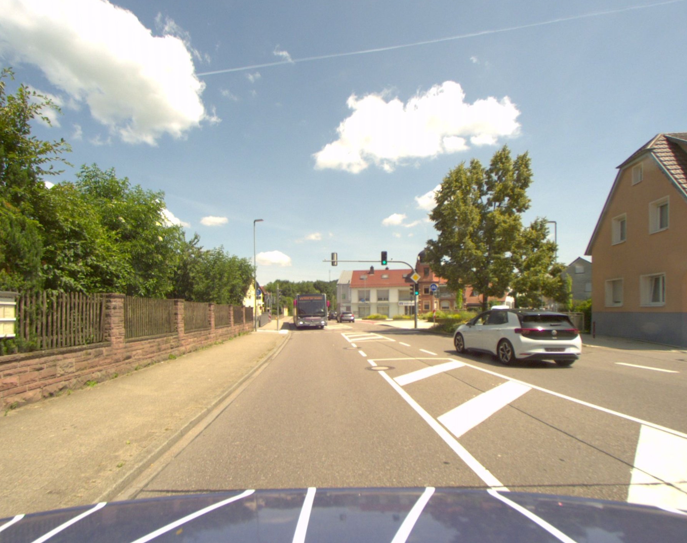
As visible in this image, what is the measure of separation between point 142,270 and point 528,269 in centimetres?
1954

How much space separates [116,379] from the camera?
23.2 ft

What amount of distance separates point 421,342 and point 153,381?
1317cm

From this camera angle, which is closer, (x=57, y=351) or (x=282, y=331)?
(x=57, y=351)

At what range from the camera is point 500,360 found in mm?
9762

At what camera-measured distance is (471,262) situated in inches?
820

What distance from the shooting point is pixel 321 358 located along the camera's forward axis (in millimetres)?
11930

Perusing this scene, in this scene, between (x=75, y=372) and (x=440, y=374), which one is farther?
(x=440, y=374)

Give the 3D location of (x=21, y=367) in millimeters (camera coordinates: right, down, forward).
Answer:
(-4890, 1450, 4730)

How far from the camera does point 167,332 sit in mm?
10203

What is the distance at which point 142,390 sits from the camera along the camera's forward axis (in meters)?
6.53

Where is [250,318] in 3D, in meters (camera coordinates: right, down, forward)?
(-6.78, 3.47, 24.31)

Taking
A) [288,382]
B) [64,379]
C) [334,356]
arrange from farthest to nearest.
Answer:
[334,356]
[288,382]
[64,379]

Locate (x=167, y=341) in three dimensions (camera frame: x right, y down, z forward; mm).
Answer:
(-5257, 2082, 9784)

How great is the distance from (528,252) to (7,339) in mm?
23038

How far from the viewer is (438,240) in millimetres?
25355

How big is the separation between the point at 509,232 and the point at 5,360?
65.7ft

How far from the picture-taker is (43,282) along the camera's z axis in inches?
220

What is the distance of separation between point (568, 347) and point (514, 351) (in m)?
1.22

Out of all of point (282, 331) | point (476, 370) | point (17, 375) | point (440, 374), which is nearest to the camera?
point (17, 375)

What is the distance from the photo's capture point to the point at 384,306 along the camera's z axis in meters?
65.3

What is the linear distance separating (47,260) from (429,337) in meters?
18.7
